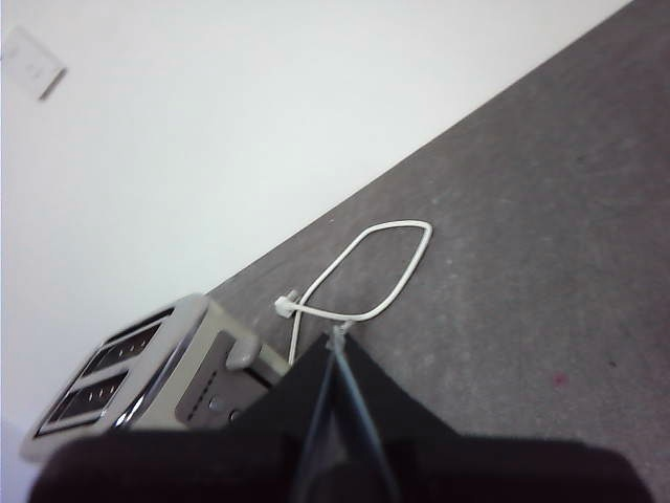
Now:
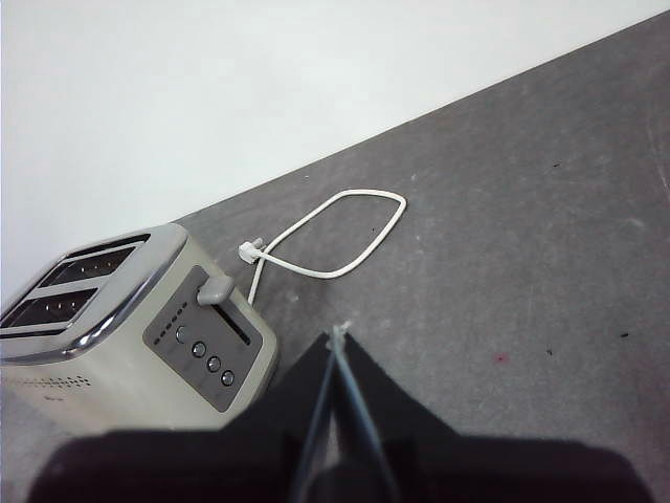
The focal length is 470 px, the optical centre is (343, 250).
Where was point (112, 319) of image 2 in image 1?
[142, 399]
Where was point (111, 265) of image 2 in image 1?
[144, 344]
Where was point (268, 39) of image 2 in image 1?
[270, 97]
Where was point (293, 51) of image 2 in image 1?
[296, 104]
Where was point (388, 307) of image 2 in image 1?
[430, 341]
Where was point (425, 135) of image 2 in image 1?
[441, 156]
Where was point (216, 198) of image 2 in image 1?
[249, 258]
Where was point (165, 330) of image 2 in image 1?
[198, 403]
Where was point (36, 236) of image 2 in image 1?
[90, 325]
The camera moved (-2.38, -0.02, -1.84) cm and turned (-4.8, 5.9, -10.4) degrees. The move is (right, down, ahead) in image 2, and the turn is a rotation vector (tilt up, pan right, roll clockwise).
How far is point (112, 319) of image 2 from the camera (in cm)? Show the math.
In image 1: (142, 399)
Lens distortion: small
Corrected for the turn = (142, 399) rotated by (4.8, -5.9, 10.4) degrees = (66, 320)
Parallax in x = 66 - 112 = -46 px
Pixels from centre = 66 - 343 = -277 px
Depth = (focal length * move right - pixels from centre * move ahead) / parallax = (470 * (-2.38) - (-277) * (-1.84)) / (-46) = (-1118.6 - 509.68) / (-46) = -1628.28 / (-46) = 35.4 cm
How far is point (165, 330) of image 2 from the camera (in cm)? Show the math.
In image 1: (198, 403)
Lens distortion: small
Corrected for the turn = (198, 403) rotated by (4.8, -5.9, 10.4) degrees = (124, 333)
Parallax in x = 124 - 165 = -41 px
Pixels from centre = 124 - 343 = -219 px
Depth = (focal length * move right - pixels from centre * move ahead) / parallax = (470 * (-2.38) - (-219) * (-1.84)) / (-41) = (-1118.6 - 402.96) / (-41) = -1521.56 / (-41) = 37.1 cm
